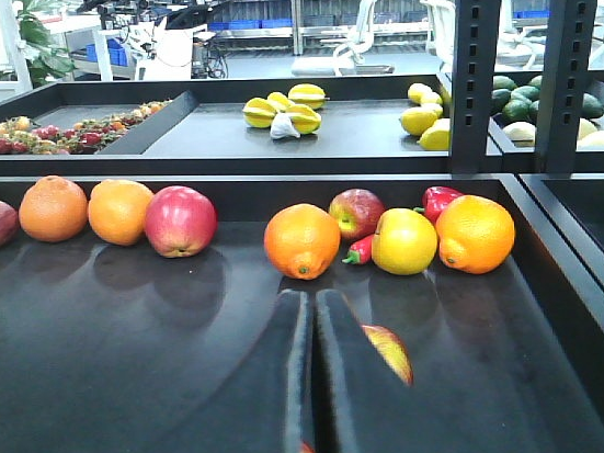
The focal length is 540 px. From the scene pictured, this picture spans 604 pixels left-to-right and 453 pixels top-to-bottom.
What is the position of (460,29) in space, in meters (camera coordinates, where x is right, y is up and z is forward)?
(0.216, 0.269, 0.728)

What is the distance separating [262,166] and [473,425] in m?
0.575

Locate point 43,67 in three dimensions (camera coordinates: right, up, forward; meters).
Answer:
(-1.105, 0.682, 2.325)

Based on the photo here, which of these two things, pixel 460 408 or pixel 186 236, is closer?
pixel 460 408

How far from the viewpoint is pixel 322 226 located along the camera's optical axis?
663mm

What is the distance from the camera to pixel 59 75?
244.7cm

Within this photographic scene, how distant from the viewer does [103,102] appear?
165.9 cm

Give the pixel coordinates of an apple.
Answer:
(391, 350)

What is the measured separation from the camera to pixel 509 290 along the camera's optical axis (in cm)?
64.5

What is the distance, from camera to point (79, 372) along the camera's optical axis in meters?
0.550

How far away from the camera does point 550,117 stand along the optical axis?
2.518 ft

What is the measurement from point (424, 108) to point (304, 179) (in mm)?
579

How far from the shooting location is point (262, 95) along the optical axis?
62.30 inches

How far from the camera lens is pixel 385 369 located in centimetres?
8.8

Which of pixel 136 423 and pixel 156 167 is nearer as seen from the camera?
pixel 136 423

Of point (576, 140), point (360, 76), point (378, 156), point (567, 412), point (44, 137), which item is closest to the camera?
point (567, 412)

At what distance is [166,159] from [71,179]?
154 mm

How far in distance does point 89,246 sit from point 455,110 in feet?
1.872
